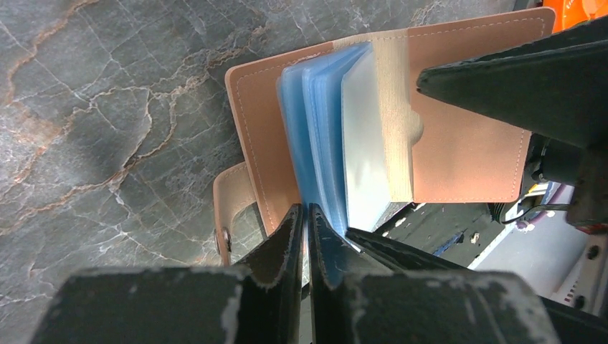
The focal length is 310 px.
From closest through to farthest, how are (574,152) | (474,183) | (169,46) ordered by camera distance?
1. (169,46)
2. (474,183)
3. (574,152)

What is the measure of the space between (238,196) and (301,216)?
0.117ft

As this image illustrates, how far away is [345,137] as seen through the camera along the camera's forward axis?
129mm

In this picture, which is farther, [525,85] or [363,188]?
[363,188]

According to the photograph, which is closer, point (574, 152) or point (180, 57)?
point (180, 57)

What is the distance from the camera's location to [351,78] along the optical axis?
12.7 cm

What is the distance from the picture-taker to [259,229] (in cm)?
16.0

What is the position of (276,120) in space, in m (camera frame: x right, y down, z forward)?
(-0.014, -0.022, 0.132)

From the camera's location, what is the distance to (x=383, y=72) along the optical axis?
15.8 cm

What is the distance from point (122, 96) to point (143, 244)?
60mm

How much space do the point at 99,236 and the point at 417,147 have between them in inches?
6.22

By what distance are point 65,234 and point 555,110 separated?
192mm

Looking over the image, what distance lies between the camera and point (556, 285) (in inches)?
21.23

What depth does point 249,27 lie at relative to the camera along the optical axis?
13.0cm

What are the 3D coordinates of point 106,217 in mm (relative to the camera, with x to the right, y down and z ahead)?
(-78, 17, 119)

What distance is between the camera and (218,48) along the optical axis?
0.125 metres

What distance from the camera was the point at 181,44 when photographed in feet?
0.384
